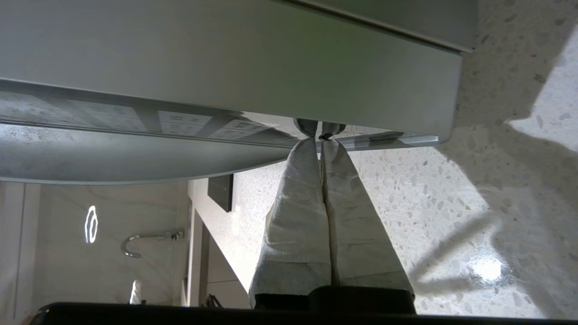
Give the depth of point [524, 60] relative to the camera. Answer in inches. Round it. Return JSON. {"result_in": 4}
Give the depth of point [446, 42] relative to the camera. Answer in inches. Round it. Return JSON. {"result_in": 4}
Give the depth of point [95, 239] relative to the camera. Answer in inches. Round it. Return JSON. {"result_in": 50}
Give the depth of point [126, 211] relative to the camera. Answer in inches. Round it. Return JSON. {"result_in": 52}
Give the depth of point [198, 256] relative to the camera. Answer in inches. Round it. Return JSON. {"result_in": 49}
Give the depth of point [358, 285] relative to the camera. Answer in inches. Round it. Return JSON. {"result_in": 3}
